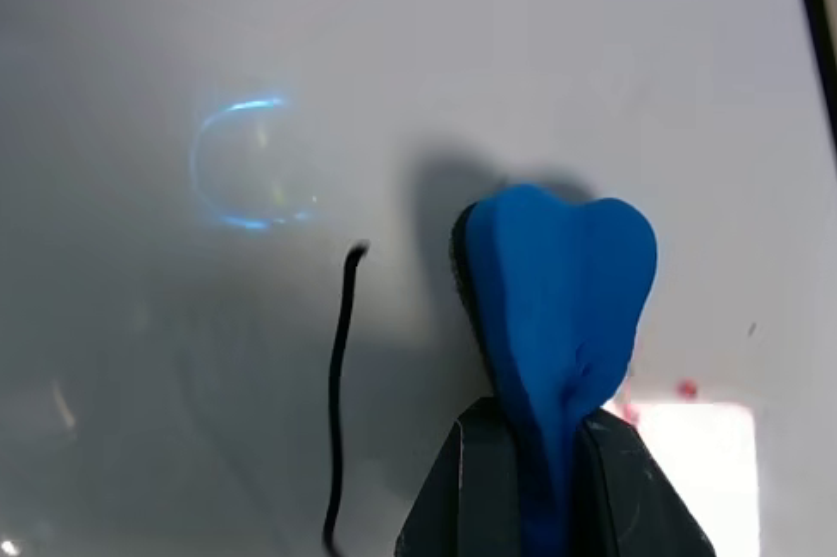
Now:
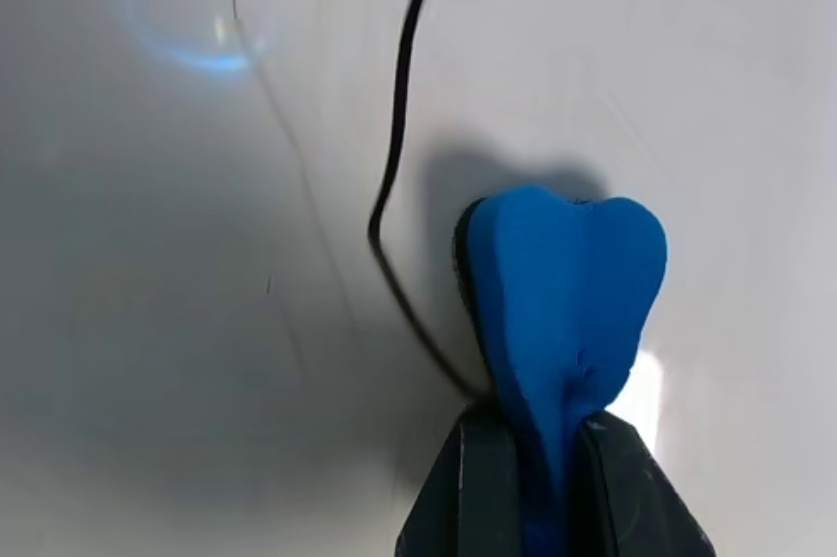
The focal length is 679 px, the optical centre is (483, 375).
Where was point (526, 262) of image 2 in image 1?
moved
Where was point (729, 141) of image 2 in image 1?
[681, 384]
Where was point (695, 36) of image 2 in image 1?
hidden
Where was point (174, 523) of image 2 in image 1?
out of view
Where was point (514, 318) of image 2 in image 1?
moved
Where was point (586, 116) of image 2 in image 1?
hidden
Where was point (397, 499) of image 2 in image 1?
out of view
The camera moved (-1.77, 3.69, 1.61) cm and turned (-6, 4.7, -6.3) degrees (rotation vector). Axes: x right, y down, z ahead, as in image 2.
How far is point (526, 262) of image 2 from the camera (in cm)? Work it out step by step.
Same point in image 1: it moved, so can't triangulate
Estimated depth ≈ 10.9 cm
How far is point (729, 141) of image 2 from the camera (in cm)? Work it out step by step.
Same point in image 1: (681, 384)
Lens distortion: small
Corrected for the turn = (681, 384) rotated by (6, -4.7, 6.3) degrees = (624, 332)
Shift in y = 332 − 141 = 191 px
Pixels from centre = 332 − 375 = -43 px
Depth = (focal length × move down − pixels from centre × move ahead) ÷ shift = (679 × 3.69 − (-43) × 1.61) ÷ 191 = (2505.51 − (-69.23)) ÷ 191 = 2574.74 ÷ 191 = 13.5 cm
